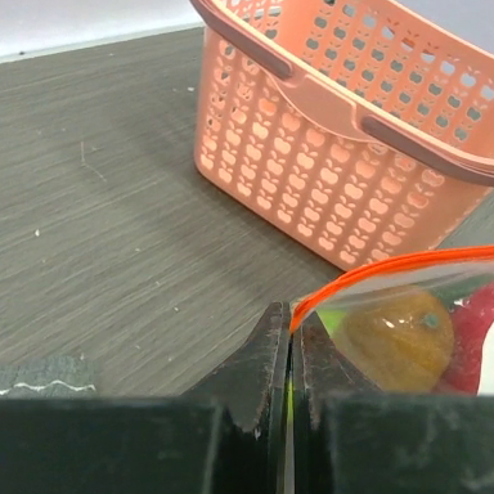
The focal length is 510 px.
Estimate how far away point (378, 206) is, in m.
0.383
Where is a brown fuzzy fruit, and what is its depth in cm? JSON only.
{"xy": [411, 349], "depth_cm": 21.5}
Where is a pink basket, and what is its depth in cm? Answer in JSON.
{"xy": [355, 124], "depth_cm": 33.8}
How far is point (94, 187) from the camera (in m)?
0.438
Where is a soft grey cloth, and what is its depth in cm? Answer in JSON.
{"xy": [55, 377], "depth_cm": 30.5}
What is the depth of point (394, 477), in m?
0.031
